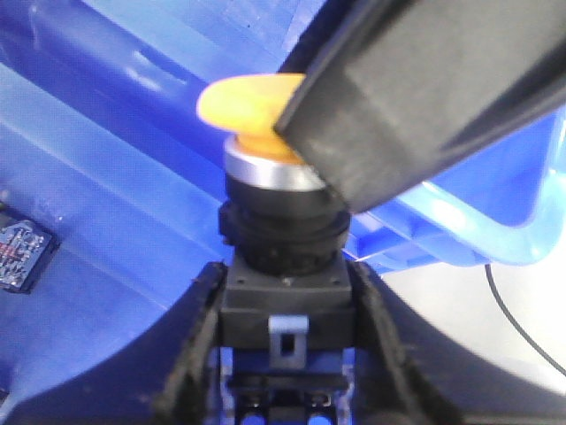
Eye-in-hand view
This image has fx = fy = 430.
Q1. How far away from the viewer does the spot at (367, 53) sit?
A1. I'd say 80 mm.

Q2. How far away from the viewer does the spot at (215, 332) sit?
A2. I'd say 95 mm.

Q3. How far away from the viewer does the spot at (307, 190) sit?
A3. I'd say 92 mm.

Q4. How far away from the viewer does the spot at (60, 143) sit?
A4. I'd say 123 mm.

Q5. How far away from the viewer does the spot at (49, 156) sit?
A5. I'd say 123 mm.

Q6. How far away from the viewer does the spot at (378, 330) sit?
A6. I'd say 84 mm.

